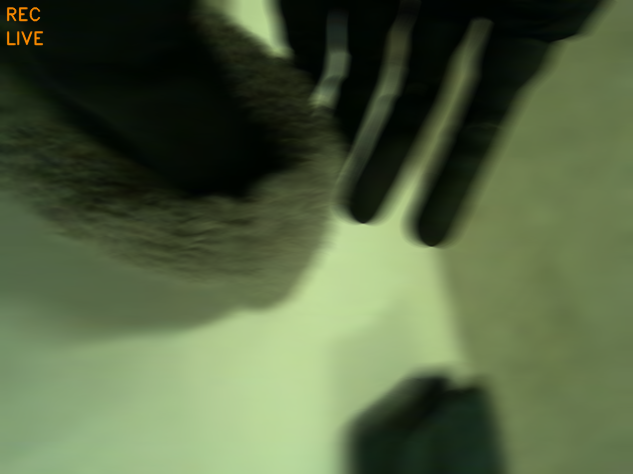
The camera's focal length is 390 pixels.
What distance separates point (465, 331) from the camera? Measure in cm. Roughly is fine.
about 64 centimetres
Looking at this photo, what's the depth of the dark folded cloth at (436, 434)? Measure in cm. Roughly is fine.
about 31 centimetres
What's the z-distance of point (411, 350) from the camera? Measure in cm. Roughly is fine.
about 49 centimetres
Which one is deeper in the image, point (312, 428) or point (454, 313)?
point (454, 313)
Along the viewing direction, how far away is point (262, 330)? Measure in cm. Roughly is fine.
about 26 centimetres
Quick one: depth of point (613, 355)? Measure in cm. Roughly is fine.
about 54 centimetres
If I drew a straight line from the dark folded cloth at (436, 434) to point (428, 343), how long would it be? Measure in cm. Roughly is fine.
about 25 centimetres
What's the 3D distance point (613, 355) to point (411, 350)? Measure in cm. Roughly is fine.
about 30 centimetres
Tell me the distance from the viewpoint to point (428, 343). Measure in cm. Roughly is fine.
about 55 centimetres
